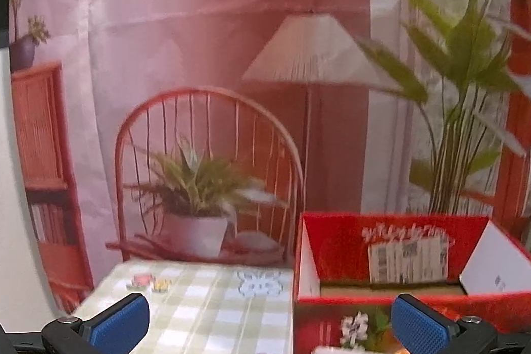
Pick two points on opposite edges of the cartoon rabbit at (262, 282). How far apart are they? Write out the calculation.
Actual size ≈ 6.3 cm
Edge pixels: (241, 284), (280, 281)
Apparent size = √((280 − 241)² + (284 − 281)²) = 39 px
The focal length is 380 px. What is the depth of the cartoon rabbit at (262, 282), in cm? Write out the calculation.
Distance = focal length × actual size ÷ apparent size = 380 × 6.3 ÷ 39 = 61.4 cm
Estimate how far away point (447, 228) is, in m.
0.53
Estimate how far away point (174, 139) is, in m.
0.70
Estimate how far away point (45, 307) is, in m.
1.06
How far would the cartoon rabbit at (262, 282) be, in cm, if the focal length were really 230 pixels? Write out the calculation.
Distance = focal length × actual size ÷ apparent size = 230 × 6.3 ÷ 39 = 37.2 cm
